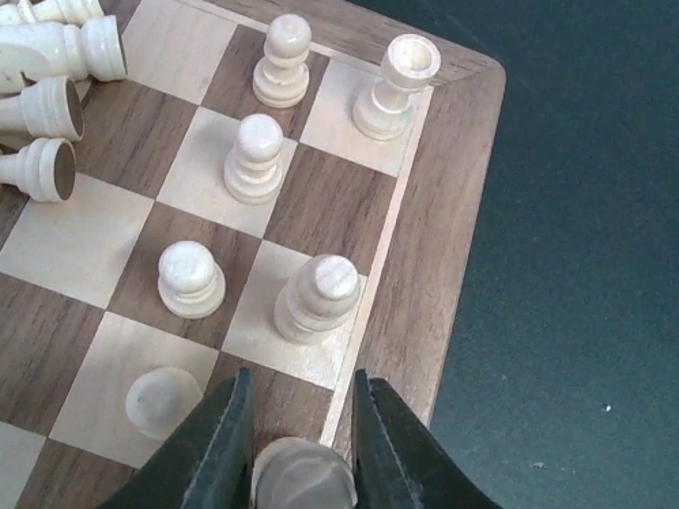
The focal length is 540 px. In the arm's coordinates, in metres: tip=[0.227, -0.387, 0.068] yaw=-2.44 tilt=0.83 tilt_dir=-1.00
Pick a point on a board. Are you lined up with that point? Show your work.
Board: at (17, 317)
Spot straight below the gripper: (284, 412)
Offset right in the image ≈ -0.064 m
Offset up in the image ≈ 0.020 m
Image right, in the arm's axes = (cos(yaw), sin(yaw)) = (cos(-2.44), sin(-2.44)) = (-0.764, -0.645)
Image up, in the arm's axes = (-sin(yaw), cos(yaw)) = (0.645, -0.764)
Move = offset right × image right + offset up × image up = -0.064 × (-0.764, -0.645) + 0.020 × (0.645, -0.764) = (0.062, 0.026) m
Goal = tip + move = (0.227, -0.387) + (0.062, 0.026) = (0.289, -0.361) m
Distance to move = √(0.062² + 0.026²) = 0.067 m
Lined up (within 0.02 m)? 0.067 ≥ 0.02, so no
